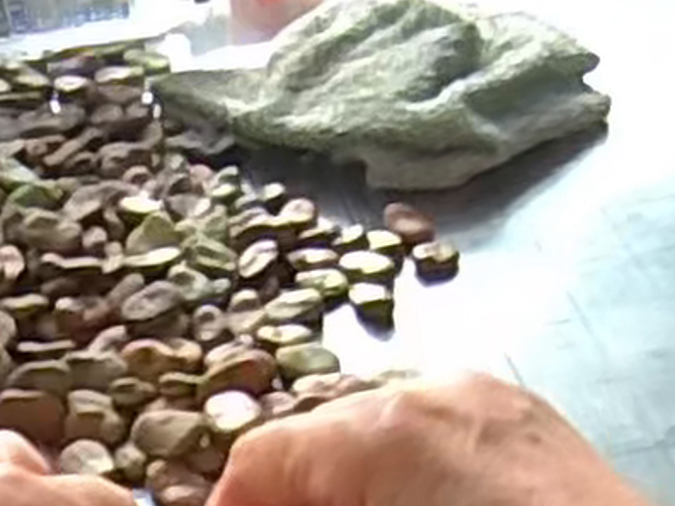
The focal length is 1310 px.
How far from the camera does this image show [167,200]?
46.3 centimetres

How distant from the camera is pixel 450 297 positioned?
0.44m

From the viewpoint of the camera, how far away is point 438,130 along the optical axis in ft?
1.57

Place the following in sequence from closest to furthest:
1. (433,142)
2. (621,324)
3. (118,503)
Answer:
(118,503) < (621,324) < (433,142)

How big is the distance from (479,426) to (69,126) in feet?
0.94

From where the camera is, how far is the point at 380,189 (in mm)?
489

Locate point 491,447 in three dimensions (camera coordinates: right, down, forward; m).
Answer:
(0.032, 0.040, 0.270)

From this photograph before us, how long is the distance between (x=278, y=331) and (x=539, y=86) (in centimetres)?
17.2

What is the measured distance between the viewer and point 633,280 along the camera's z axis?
1.464 feet

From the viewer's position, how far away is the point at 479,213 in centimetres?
49.6

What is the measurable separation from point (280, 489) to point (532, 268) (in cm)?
19.6

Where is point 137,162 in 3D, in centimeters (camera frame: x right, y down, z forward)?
(-7.4, -3.3, 48.2)

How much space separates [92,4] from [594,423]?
286mm

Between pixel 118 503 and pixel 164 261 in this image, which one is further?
pixel 164 261

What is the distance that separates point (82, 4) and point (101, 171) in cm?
10.5

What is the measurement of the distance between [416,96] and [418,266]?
0.07 metres

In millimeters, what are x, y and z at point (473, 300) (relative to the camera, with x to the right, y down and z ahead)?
(46, 16, 442)

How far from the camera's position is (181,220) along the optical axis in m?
0.45

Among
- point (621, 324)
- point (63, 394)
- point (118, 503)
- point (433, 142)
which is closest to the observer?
point (118, 503)

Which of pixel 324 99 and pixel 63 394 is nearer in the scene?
pixel 63 394

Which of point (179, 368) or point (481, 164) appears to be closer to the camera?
point (179, 368)

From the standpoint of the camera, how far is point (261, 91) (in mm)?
513

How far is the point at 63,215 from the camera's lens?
1.434ft
